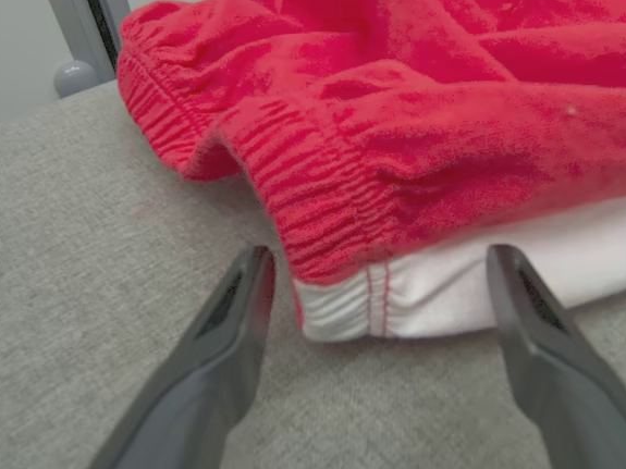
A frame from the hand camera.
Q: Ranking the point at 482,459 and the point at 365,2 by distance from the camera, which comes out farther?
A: the point at 365,2
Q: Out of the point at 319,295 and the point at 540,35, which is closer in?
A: the point at 319,295
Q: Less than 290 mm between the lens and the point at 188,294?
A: yes
